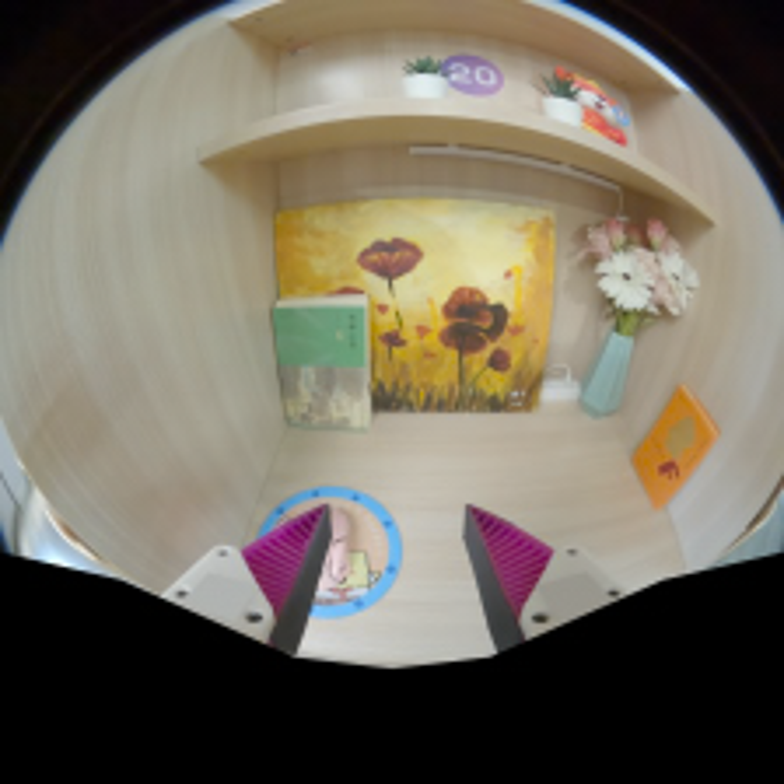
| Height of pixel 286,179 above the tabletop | 18.1 inches |
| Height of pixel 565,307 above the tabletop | 7.6 inches |
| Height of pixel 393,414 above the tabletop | 0.0 inches |
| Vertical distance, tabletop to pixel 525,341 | 6.1 inches |
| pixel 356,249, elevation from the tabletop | 12.2 inches |
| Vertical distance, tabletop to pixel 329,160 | 18.9 inches |
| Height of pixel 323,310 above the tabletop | 8.8 inches |
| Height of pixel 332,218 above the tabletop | 14.4 inches |
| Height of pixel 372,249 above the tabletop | 12.1 inches |
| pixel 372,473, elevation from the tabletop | 0.0 inches |
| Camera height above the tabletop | 16.2 inches |
